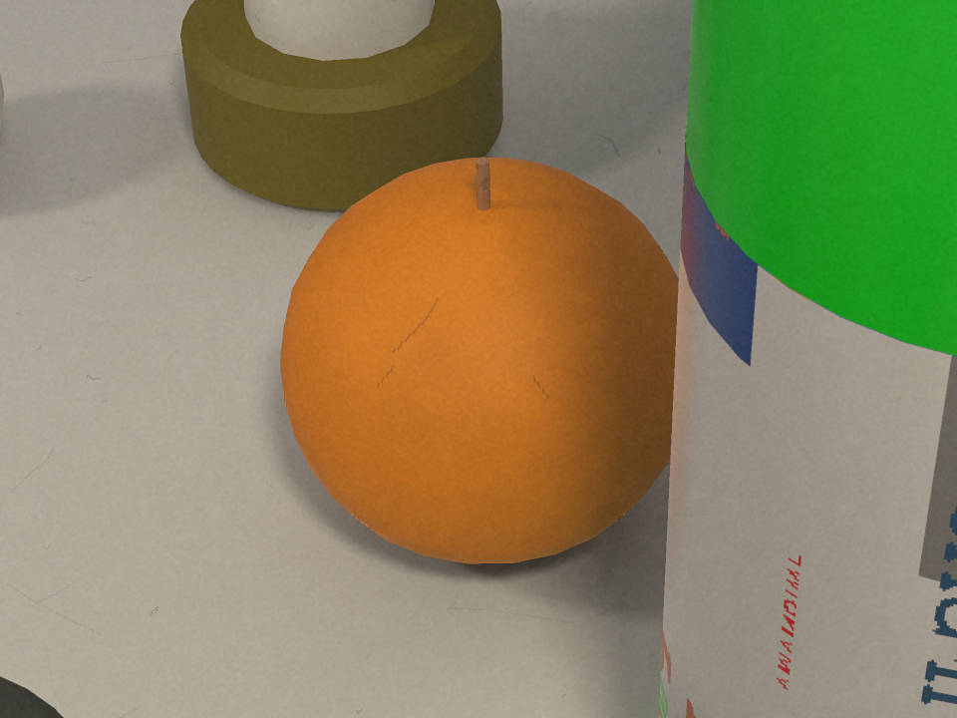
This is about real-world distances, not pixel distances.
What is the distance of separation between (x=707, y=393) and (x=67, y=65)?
339 mm

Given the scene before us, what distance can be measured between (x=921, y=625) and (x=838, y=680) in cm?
1.8

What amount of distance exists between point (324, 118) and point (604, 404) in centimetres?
14.0

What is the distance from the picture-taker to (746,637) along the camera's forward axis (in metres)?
0.297

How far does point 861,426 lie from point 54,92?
0.358 metres

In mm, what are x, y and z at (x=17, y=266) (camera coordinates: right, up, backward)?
(-108, 22, -517)

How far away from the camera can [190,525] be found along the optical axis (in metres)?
0.450

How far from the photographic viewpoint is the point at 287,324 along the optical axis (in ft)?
1.376

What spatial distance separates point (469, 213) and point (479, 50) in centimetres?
12.7

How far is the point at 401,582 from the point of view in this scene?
1.431 ft

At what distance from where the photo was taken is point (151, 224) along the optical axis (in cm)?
52.8

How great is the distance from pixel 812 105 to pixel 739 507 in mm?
66

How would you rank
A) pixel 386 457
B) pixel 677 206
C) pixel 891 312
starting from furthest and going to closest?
pixel 677 206 > pixel 386 457 > pixel 891 312

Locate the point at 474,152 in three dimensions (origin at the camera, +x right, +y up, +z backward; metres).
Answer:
(-0.001, 0.050, -0.534)

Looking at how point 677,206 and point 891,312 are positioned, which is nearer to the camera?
point 891,312

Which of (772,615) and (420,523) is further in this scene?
(420,523)

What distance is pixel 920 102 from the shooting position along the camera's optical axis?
0.229 m

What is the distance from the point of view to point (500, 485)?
397 mm

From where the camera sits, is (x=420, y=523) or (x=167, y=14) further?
(x=167, y=14)

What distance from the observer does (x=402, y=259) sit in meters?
0.400

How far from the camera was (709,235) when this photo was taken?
27.0 centimetres

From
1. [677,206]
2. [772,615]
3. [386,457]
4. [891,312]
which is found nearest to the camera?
[891,312]

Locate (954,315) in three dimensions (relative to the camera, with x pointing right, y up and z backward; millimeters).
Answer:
(52, 5, -243)
